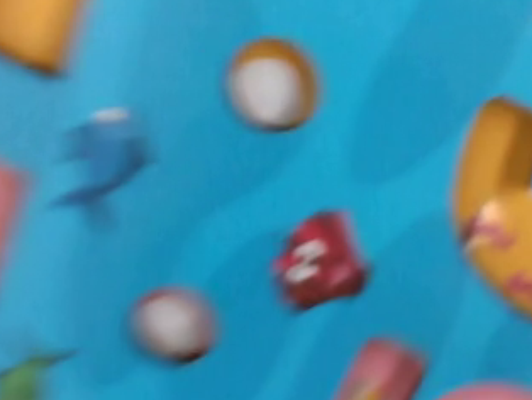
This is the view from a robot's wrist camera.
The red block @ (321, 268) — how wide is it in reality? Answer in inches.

around 0.5 inches

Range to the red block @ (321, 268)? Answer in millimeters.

around 149 millimeters

